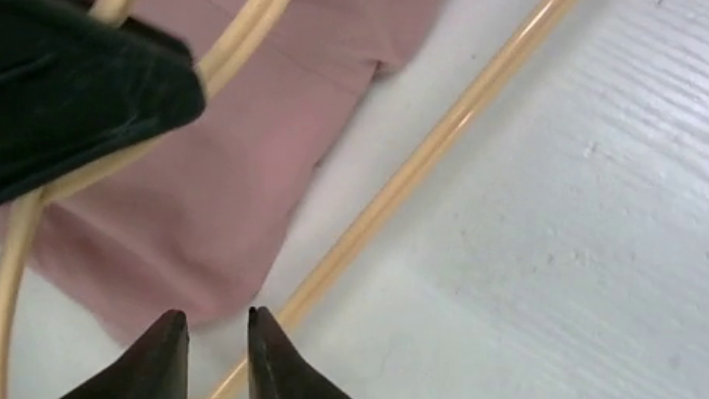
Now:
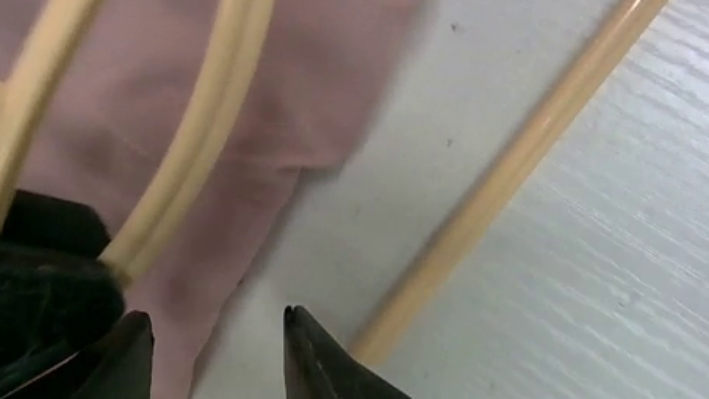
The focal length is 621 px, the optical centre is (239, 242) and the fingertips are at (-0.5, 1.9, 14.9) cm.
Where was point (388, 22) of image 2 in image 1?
out of view
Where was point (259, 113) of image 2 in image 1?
[346, 14]
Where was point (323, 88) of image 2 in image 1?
[393, 5]
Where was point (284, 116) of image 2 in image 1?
[364, 20]
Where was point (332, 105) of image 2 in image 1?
[398, 19]
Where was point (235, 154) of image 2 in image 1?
[326, 41]
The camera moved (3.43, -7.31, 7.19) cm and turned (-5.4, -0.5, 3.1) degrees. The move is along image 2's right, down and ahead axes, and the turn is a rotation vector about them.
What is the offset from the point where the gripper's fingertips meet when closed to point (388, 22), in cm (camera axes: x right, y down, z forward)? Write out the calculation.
Same point in image 1: out of view, so can't triangulate
Depth ~ 13.4 cm
Right of the camera = (x - centre x) * depth / focal length = (388 - 239) * 13.4 / 621 = 3.2 cm
Down from the camera = (y - centre y) * depth / focal length = (22 - 242) * 13.4 / 621 = -4.7 cm
Offset = (right, down, depth) - fingertips = (3.2, -4.7, 13.4) - (-0.5, 1.9, 14.9) = (3.7, -6.6, -1.5) cm
Would closing now pinch that exact spot? no
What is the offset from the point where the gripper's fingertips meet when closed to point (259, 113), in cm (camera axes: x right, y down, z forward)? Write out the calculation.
Same point in image 1: (346, 14)
Lens distortion: small
With the camera's turn undone = (346, 14) rotated by (5.4, 0.5, -3.1) degrees = (341, -61)
Parallax in y = -61 - 113 = -174 px
Pixels from centre = -61 - 242 = -303 px
Depth = (focal length * move down - pixels from centre * move ahead) / parallax = (621 * (-7.31) - (-303) * 7.19) / (-174) = (-4539.51 - (-2178.57)) / (-174) = -2360.94 / (-174) = 13.6 cm
Right of the camera = (x - centre x) * depth / focal length = (259 - 239) * 13.6 / 621 = 0.4 cm
Down from the camera = (y - centre y) * depth / focal length = (113 - 242) * 13.6 / 621 = -2.8 cm
Offset = (right, down, depth) - fingertips = (0.4, -2.8, 13.6) - (-0.5, 1.9, 14.9) = (0.9, -4.7, -1.3) cm
Would closing now pinch that exact spot? no
